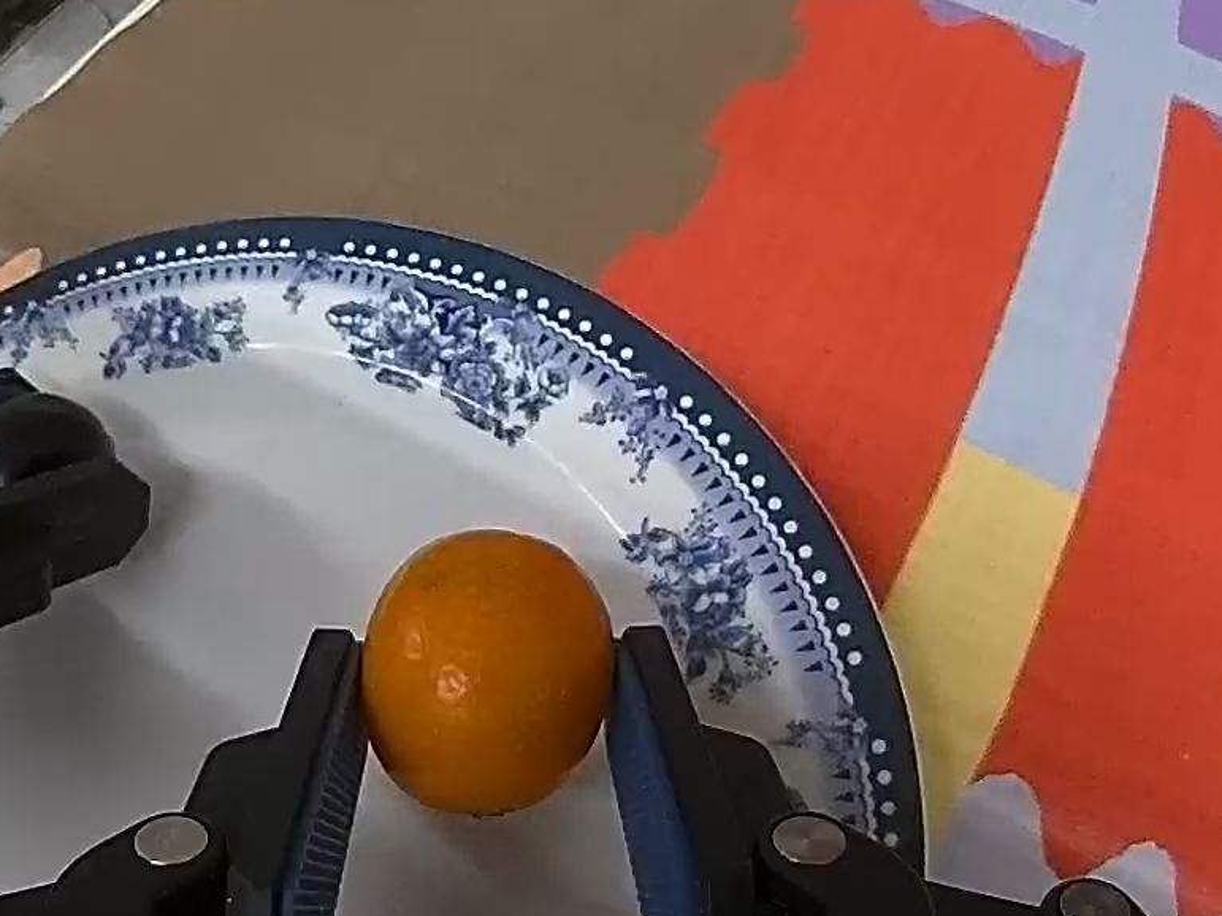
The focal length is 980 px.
| breadth of the orange near (492, 636) | 1 in |
| the orange near (492, 636) z-depth | 4 in |
| the orange near (492, 636) ↔ the plate near (325, 393) distance | 3 in |
